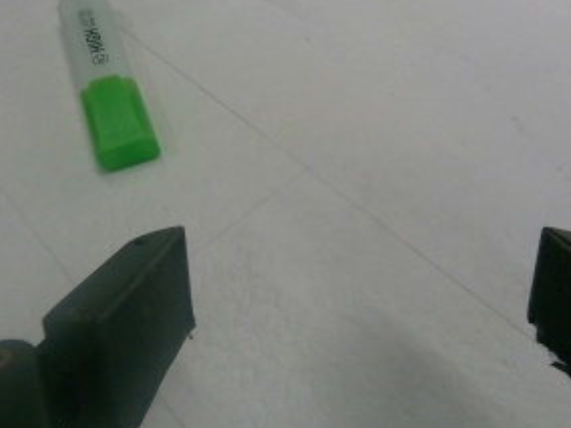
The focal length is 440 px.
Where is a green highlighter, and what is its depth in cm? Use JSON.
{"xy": [125, 141], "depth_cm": 16.8}
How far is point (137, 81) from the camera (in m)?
0.208
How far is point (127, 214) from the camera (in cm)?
16.5
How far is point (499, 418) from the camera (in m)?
0.127
